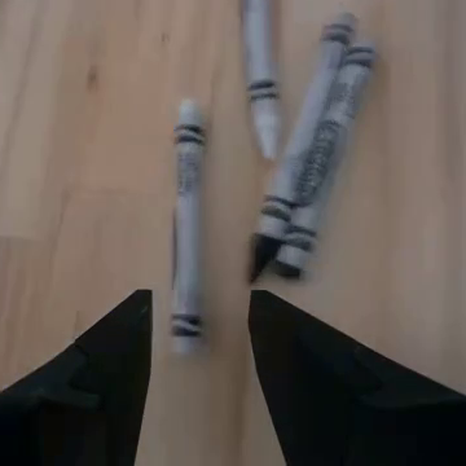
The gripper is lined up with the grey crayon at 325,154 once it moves 1.4 inches to the right and 1.4 inches up.
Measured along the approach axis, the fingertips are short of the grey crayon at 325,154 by 1.1 inches.
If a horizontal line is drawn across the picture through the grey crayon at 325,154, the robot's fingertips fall below it.
